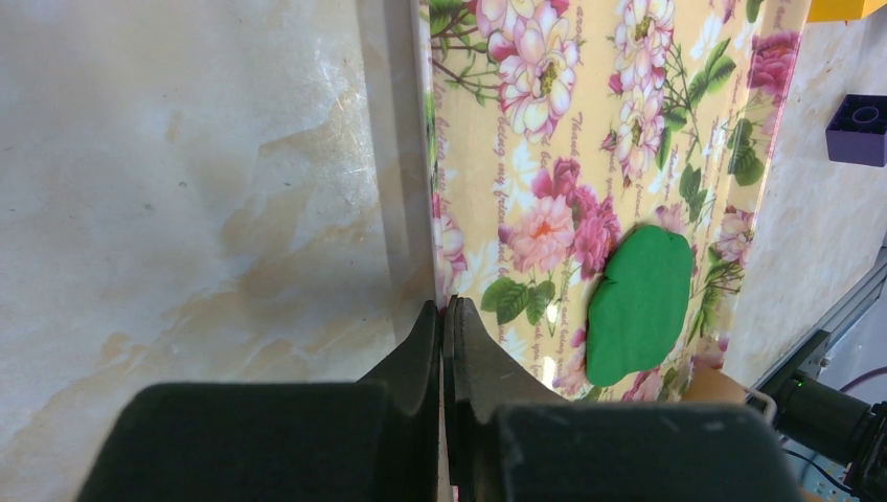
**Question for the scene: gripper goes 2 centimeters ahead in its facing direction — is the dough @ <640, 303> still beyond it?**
Yes.

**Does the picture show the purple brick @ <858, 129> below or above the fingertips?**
Above.

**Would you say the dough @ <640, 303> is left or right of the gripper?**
right

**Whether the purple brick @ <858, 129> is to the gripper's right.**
Yes.

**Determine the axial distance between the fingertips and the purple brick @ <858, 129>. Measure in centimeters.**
18.3

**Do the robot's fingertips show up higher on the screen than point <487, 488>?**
Yes.

